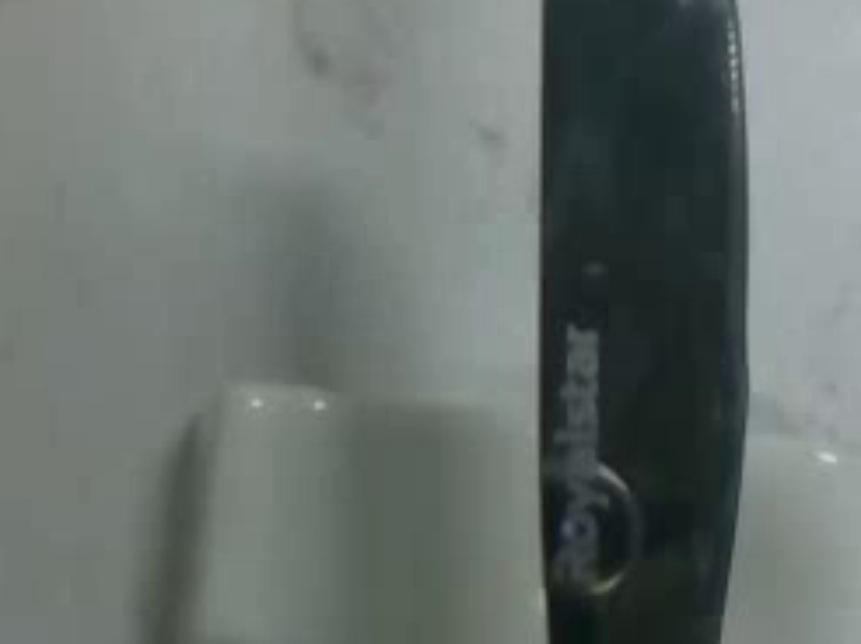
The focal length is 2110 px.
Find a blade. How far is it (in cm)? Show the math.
Position in the image: (642, 246)
Edges: (544, 290), (743, 290)
Size in pixels = 743 - 544 = 199 px
Actual size ≈ 1.6 cm
Depth = focal length × actual size / size in pixels = 2110 × 1.6 / 199 = 17.0 cm
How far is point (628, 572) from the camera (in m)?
0.175
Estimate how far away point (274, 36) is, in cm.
24.9
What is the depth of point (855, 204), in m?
0.250
